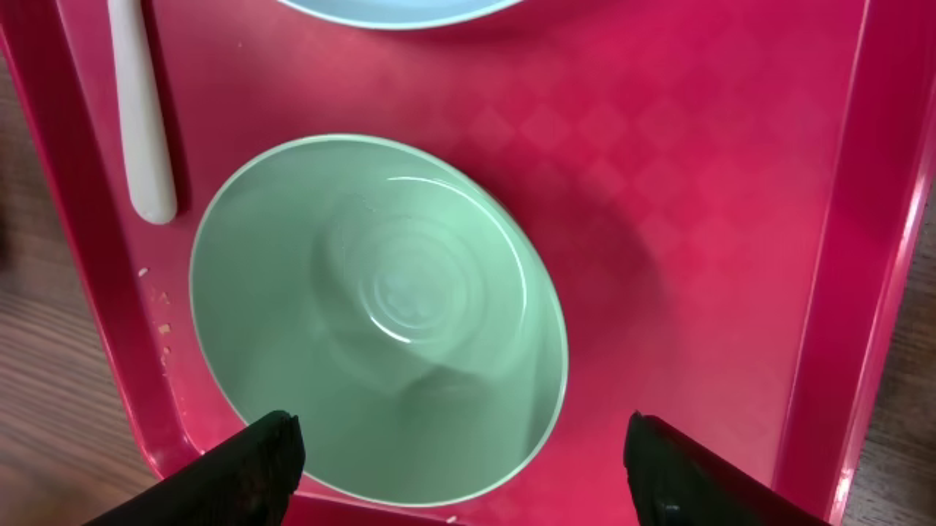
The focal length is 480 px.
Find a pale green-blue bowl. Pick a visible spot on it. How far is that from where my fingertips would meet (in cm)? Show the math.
Where the fingertips would meet: at (462, 435), depth ≈ 9.5 cm
Pale green-blue bowl: at (379, 316), depth ≈ 19.0 cm
Forward = object depth − fingertip depth = 19.0 − 9.5 = 9.5 cm
Right of the fingertips ≈ -3.3 cm
Down from the fingertips ≈ -1.3 cm
Distance = √(forward² + right² + down²) = √(9.5² + (-3.3)² + (-1.3)²) = 10.1 cm
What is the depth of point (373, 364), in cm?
19.4
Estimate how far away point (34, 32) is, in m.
0.182
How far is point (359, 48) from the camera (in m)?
0.159
